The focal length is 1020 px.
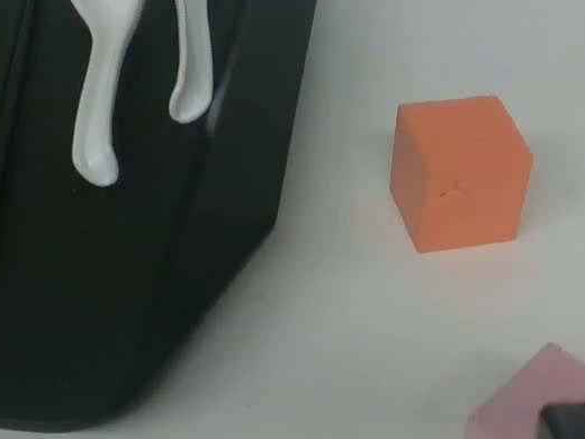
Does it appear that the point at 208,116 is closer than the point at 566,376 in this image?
No

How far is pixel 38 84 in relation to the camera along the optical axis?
379 mm

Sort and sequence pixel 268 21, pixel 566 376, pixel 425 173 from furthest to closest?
1. pixel 268 21
2. pixel 425 173
3. pixel 566 376

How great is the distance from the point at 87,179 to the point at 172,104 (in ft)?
0.147

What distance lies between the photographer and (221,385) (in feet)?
0.916

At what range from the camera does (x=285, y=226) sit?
0.329m

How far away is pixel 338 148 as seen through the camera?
0.358 m

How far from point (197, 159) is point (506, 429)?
15.2cm

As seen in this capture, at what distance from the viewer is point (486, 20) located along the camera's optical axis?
417mm

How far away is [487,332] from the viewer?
0.961 ft

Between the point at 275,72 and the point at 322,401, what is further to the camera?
the point at 275,72

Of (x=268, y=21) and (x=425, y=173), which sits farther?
(x=268, y=21)

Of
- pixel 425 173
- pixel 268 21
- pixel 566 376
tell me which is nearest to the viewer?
pixel 566 376

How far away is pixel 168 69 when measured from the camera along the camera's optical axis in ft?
1.264

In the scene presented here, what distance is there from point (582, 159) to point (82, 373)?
18.4 centimetres

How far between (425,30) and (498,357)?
0.562ft

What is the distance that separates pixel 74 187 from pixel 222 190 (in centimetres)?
5.4

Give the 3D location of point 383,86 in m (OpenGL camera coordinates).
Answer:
(0.034, 0.050, -0.385)

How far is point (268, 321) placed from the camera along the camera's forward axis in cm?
29.7

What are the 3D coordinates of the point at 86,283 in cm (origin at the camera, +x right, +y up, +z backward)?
(-6.2, -1.9, -30.4)

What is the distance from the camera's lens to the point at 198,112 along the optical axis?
0.364m

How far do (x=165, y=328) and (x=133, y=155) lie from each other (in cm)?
9.0

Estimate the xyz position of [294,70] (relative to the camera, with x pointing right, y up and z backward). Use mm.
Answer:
(1, 53, -361)
